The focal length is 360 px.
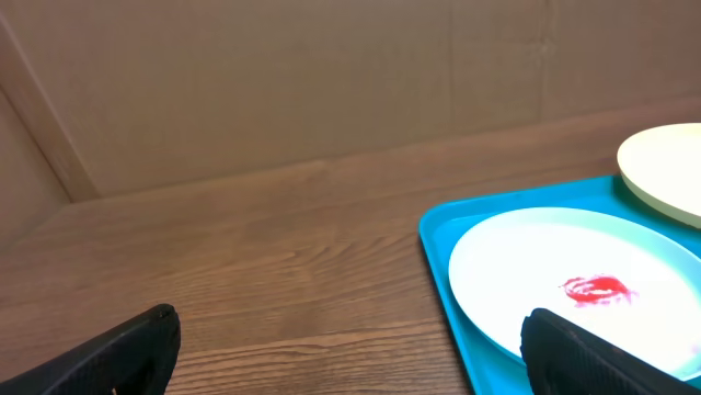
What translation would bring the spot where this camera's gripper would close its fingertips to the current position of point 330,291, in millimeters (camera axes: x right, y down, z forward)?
(-21, 56, 250)

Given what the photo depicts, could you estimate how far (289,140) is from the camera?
0.610 metres

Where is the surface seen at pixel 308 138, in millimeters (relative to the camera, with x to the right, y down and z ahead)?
(-75, -103, 609)

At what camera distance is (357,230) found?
0.422 meters

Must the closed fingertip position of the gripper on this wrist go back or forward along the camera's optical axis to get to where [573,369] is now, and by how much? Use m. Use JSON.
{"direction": "back", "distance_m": 0.020}

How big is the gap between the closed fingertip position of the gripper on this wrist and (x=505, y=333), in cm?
21.7

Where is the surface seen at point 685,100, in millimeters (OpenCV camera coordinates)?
(547, -162, 579)

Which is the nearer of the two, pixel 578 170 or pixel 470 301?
pixel 470 301

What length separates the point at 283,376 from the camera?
0.274m

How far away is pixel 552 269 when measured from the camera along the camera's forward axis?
12.27 inches

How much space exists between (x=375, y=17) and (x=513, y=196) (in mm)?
326

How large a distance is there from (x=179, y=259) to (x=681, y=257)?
19.71 inches

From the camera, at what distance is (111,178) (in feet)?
2.092

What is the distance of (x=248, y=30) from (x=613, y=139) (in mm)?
555

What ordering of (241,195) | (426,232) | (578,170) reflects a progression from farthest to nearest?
(241,195) → (578,170) → (426,232)

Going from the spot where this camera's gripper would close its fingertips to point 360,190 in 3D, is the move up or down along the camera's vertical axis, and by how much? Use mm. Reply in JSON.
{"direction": "up", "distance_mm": 46}

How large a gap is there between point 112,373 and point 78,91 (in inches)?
26.11

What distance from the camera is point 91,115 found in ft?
1.910

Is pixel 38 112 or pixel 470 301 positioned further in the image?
pixel 38 112

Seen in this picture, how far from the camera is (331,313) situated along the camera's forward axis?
322mm

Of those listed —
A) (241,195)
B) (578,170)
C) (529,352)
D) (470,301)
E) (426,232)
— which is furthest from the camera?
(241,195)

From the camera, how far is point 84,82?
21.91 inches

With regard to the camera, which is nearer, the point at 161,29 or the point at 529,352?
the point at 529,352

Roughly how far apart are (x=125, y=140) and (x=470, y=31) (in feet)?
1.942

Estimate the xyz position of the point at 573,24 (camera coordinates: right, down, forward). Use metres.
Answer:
(0.335, -0.264, 0.533)

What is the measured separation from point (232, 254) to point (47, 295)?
0.225 metres

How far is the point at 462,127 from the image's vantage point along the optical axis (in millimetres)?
607
